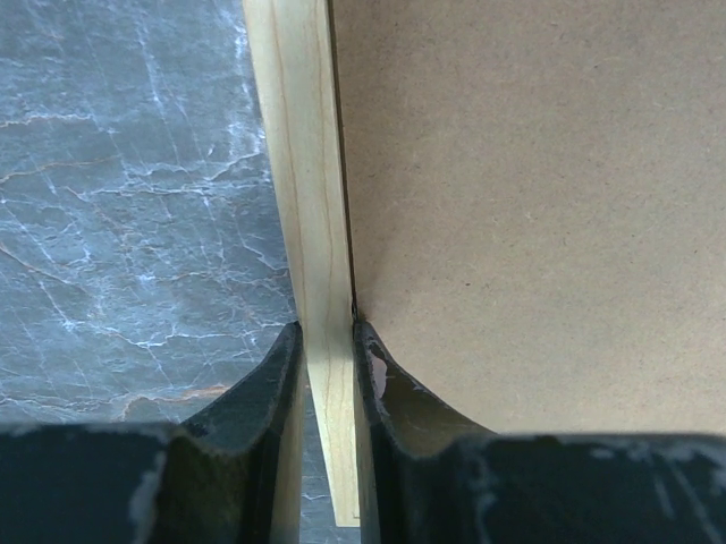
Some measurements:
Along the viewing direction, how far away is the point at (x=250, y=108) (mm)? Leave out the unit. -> 115
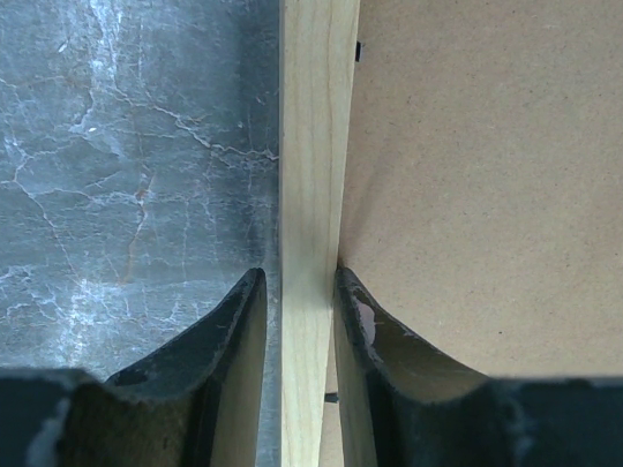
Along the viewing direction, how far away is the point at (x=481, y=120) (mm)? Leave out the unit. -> 129
